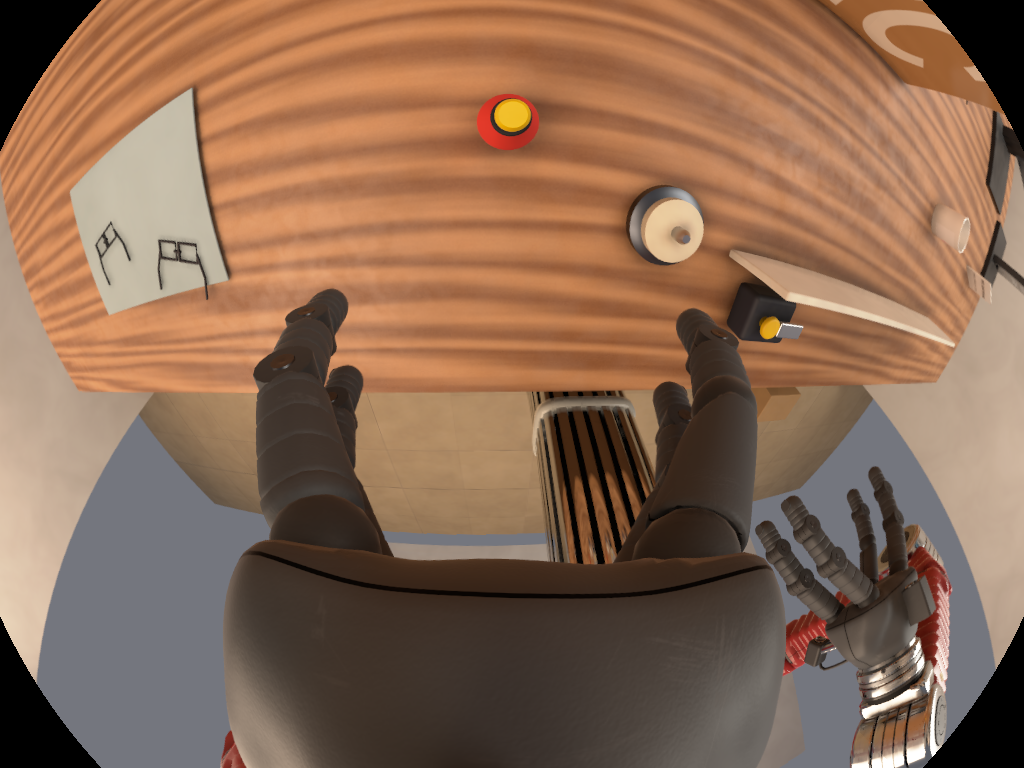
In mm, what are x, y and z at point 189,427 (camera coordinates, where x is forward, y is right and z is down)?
(1802, -2551, 344)

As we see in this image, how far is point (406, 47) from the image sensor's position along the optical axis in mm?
214

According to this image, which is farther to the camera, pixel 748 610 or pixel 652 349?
pixel 652 349

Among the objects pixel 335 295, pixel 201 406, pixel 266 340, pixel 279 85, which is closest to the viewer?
pixel 335 295

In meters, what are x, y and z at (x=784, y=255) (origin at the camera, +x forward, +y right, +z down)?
(0.378, 0.421, -0.198)

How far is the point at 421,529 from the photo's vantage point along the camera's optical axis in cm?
272.5

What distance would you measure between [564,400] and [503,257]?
473 millimetres

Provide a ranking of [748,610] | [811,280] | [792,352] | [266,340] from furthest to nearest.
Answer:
[792,352]
[266,340]
[811,280]
[748,610]

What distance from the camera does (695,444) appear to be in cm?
6.0

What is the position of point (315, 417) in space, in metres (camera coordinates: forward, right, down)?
(0.060, -0.039, 0.007)

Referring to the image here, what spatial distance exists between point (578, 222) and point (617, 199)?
0.183 ft

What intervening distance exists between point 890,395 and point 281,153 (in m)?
3.105

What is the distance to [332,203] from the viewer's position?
325 mm

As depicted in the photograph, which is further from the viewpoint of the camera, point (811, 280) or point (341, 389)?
point (811, 280)

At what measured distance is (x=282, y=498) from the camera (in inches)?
1.68

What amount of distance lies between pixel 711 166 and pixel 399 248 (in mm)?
402

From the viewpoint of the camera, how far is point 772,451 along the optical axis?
7.559 ft

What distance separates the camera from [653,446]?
81.45 inches

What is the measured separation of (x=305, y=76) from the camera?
0.700ft

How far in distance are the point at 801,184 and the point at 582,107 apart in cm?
34.3

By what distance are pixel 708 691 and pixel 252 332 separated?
1.996 feet

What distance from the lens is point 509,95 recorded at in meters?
0.200

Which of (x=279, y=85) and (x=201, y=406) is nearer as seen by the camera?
(x=279, y=85)
